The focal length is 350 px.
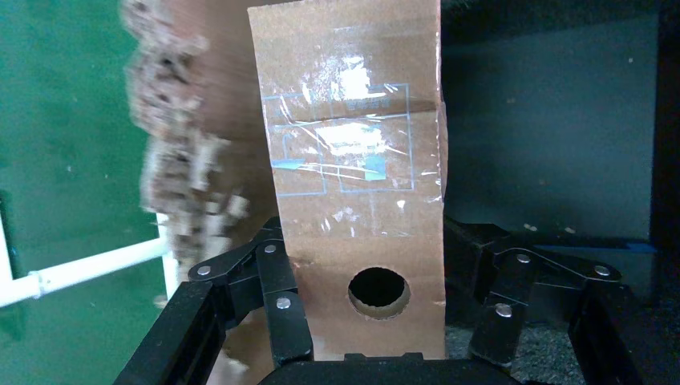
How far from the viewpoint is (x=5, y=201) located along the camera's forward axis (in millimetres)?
475
